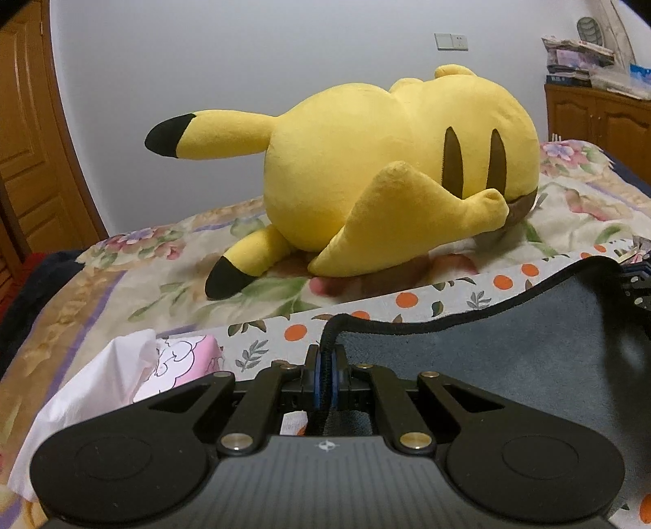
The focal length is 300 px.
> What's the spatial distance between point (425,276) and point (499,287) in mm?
94 mm
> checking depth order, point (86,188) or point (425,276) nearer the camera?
point (425,276)
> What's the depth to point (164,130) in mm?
301 mm
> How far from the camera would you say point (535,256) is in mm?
342 mm
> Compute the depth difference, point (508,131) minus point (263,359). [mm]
40 mm
